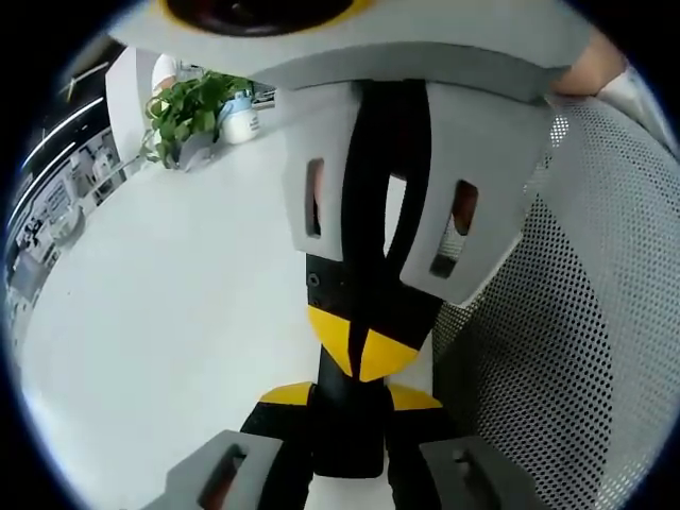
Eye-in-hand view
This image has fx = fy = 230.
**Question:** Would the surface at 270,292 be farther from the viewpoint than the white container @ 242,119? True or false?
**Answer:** false

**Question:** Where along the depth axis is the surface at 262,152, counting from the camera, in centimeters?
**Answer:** 41.1 cm

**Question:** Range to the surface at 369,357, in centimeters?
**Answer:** 9.1 cm

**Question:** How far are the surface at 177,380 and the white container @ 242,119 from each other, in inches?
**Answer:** 24.2 in

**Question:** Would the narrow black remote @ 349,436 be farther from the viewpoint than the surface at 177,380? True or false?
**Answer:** false

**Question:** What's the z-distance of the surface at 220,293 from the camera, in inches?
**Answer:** 6.6 in

